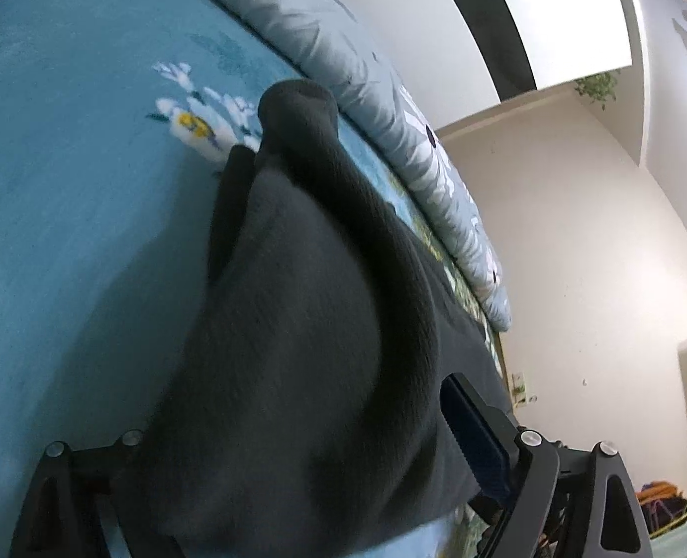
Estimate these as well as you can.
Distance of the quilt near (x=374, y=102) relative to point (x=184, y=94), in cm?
~28.3 centimetres
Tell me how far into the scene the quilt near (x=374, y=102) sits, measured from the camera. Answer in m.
~0.364 metres
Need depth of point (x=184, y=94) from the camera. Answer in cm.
~15.2 centimetres
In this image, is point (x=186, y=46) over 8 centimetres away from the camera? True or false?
true
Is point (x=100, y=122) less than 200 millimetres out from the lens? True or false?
true
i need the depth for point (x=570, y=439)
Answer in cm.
~142.6 centimetres
